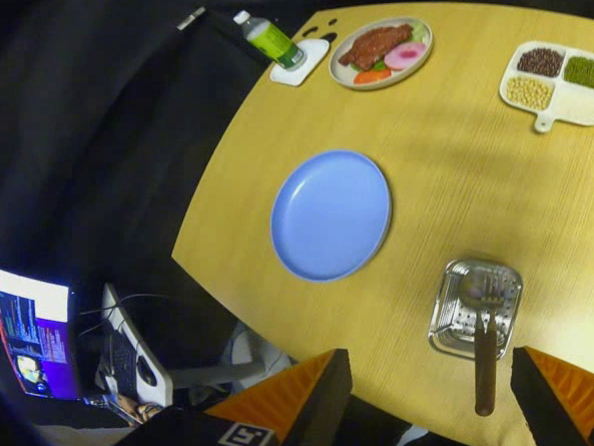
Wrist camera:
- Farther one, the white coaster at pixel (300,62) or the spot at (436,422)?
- The white coaster at pixel (300,62)
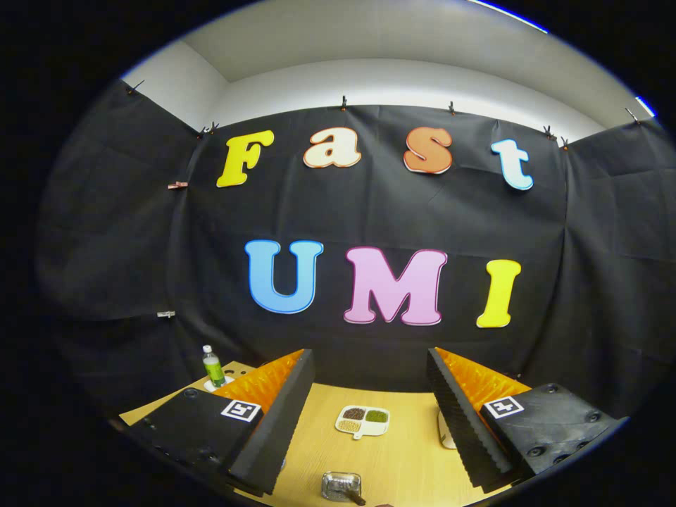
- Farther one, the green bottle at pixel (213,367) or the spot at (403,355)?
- The spot at (403,355)
